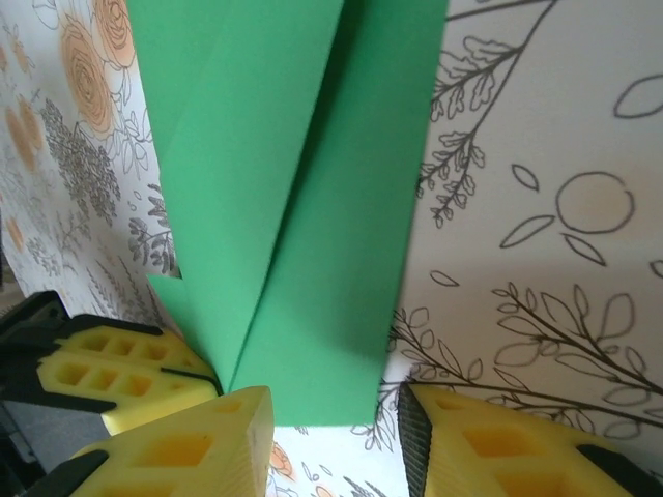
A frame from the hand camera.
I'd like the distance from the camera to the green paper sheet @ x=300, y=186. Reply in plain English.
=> The estimated depth of the green paper sheet @ x=300, y=186 from the camera is 90 mm.
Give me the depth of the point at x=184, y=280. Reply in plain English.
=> From where the picture was taken, the point at x=184, y=280 is about 146 mm away.
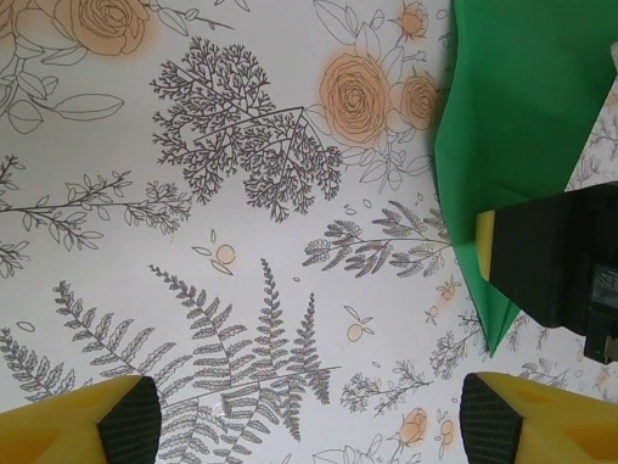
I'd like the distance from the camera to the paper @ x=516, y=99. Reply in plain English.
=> The estimated depth of the paper @ x=516, y=99 from the camera is 246 mm.
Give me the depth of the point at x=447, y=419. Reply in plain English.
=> From where the picture was taken, the point at x=447, y=419 is about 253 mm away.
